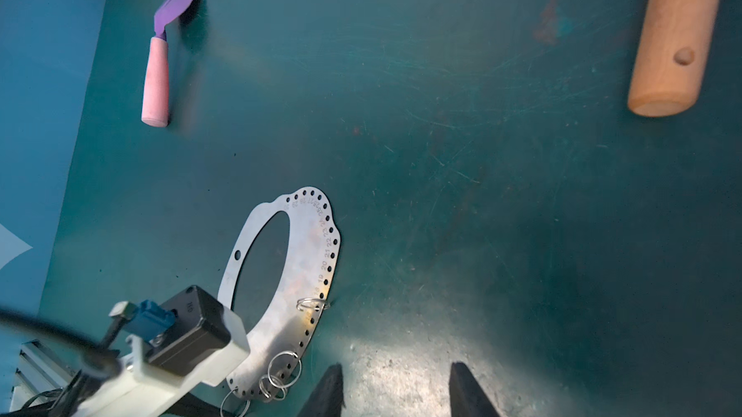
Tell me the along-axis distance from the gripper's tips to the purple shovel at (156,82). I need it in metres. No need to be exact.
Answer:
0.32
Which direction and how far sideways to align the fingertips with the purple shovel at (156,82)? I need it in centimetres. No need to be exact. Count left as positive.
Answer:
29
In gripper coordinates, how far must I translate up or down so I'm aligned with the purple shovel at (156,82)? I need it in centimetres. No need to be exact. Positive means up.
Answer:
7
